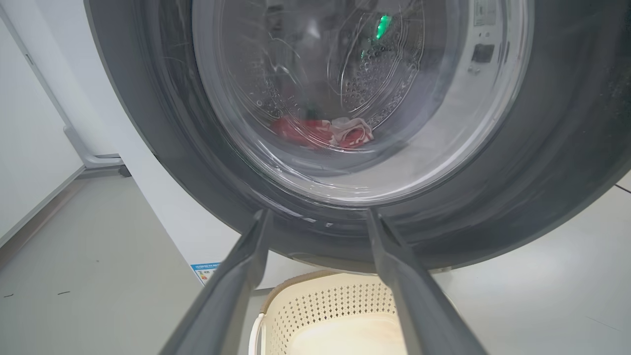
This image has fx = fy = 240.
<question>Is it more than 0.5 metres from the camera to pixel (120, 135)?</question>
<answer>No.</answer>
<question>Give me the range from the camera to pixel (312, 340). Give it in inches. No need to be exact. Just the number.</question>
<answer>16</answer>
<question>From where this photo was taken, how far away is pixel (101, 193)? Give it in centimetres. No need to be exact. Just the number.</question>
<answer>78</answer>
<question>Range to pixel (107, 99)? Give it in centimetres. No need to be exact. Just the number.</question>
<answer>24</answer>
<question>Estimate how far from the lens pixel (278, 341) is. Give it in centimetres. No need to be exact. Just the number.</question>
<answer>39</answer>
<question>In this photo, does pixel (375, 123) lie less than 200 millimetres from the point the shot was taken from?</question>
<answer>No.</answer>
